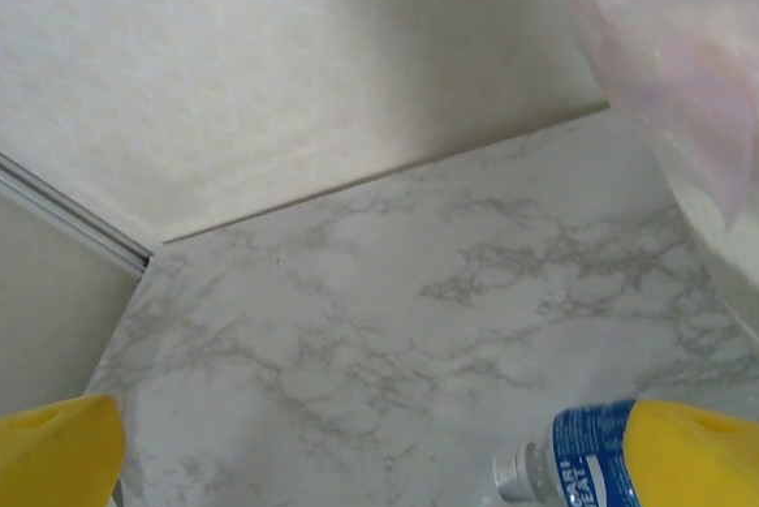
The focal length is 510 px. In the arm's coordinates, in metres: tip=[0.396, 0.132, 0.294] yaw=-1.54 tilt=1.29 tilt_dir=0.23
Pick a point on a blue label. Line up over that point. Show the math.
Blue label: at (595, 480)
Going straight down, the gripper lands: below the image
Offset right in the image ≈ -0.006 m
Offset up in the image ≈ 0.053 m
Image right, in the arm's axes = (cos(yaw), sin(yaw)) = (cos(-1.54), sin(-1.54)) = (0.031, -1.000)
Image up, in the arm's axes = (-sin(yaw), cos(yaw)) = (1.000, 0.031)
Move = offset right * image right + offset up * image up = -0.006 * (0.031, -1.000) + 0.053 * (1.000, 0.031) = (0.053, 0.008) m
New position = tip + move = (0.396, 0.132) + (0.053, 0.008) = (0.449, 0.140) m
Length of the move = sqrt(0.053^2 + 0.008^2) = 0.054 m
Already lined up (within 0.02 m)? 0.054 >= 0.02, so no
